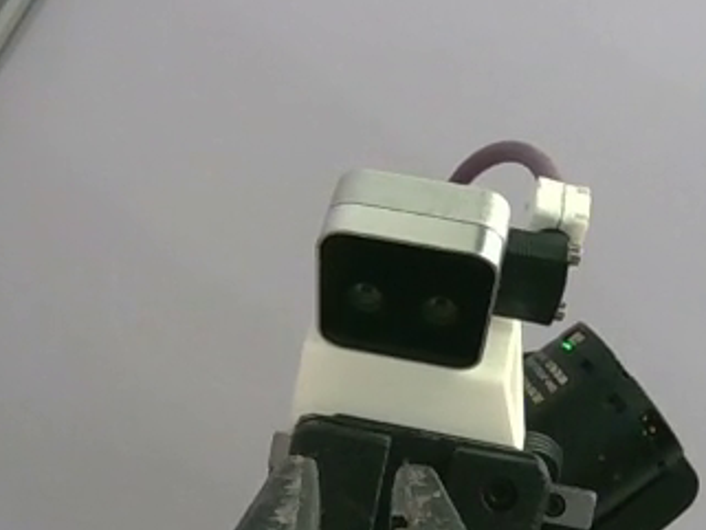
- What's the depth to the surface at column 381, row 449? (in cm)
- 21.2 cm.
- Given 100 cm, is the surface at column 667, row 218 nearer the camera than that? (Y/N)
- Y.
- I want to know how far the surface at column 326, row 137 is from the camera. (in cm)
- 75.1 cm.
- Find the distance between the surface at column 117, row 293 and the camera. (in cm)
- 78.0 cm.
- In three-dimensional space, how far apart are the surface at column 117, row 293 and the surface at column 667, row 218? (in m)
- 0.436 m.
